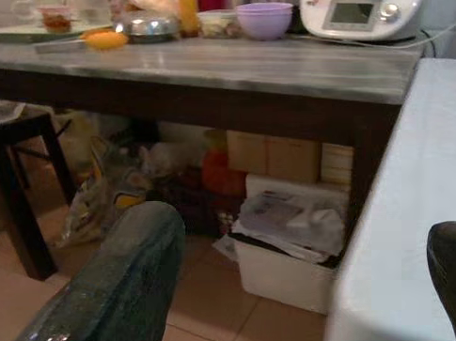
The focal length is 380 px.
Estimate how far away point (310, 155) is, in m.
1.150
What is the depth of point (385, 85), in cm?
55.9
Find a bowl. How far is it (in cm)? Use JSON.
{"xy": [263, 21], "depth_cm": 92.5}
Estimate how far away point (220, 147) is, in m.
1.310
